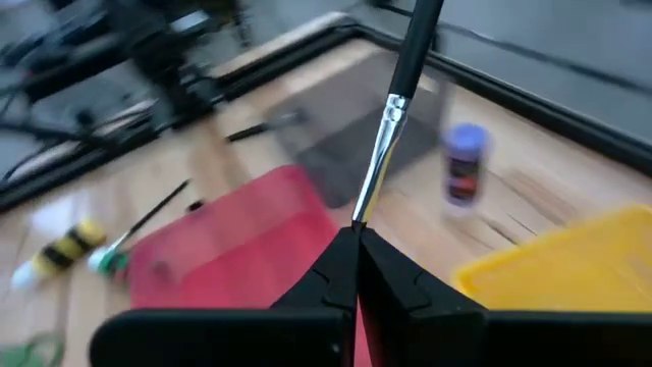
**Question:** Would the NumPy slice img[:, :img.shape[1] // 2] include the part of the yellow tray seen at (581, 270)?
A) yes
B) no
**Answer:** B

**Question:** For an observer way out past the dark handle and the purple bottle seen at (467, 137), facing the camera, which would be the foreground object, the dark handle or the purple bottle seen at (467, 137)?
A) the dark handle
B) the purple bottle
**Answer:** B

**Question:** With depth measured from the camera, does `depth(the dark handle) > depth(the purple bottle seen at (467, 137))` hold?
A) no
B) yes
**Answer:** A

